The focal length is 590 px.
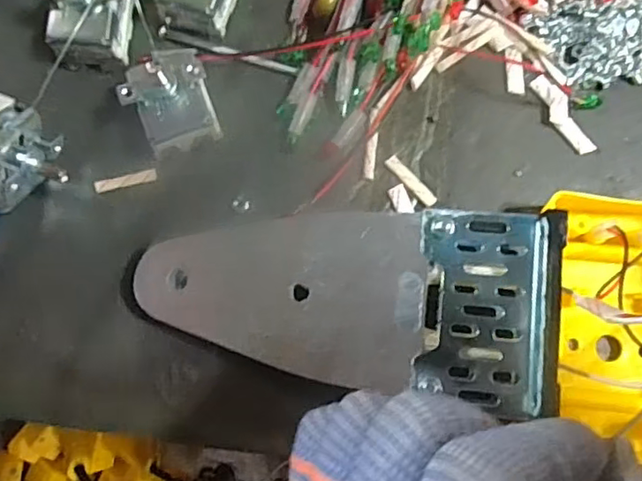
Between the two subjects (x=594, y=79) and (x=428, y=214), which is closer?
(x=428, y=214)

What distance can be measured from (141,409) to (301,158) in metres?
0.127

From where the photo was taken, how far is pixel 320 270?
23.4cm

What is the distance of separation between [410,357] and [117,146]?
160 millimetres

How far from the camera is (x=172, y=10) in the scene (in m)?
0.268

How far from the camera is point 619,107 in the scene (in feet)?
0.856

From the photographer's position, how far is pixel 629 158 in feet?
0.844

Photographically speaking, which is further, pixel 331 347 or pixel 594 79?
pixel 594 79

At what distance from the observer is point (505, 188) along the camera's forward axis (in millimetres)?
255

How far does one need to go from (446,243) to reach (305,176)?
0.072 metres

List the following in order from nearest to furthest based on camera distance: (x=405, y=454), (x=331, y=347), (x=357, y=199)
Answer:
(x=405, y=454)
(x=331, y=347)
(x=357, y=199)

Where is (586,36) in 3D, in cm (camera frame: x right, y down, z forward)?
(11.9, -9.1, 26.3)

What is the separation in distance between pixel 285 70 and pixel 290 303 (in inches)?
4.31

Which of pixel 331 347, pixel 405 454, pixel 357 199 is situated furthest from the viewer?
pixel 357 199

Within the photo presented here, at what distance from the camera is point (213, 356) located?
0.247 meters

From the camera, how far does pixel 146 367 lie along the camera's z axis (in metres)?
0.246

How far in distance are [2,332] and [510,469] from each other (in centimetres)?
21.8

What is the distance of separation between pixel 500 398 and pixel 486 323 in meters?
0.028

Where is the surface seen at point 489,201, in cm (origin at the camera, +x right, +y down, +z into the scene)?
(7.3, -1.7, 25.4)

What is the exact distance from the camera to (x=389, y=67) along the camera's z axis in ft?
0.847

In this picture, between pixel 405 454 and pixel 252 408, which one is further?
pixel 252 408

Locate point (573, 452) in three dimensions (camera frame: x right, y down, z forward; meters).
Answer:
(0.058, 0.049, 0.134)

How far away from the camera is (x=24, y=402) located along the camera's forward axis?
24.6 centimetres
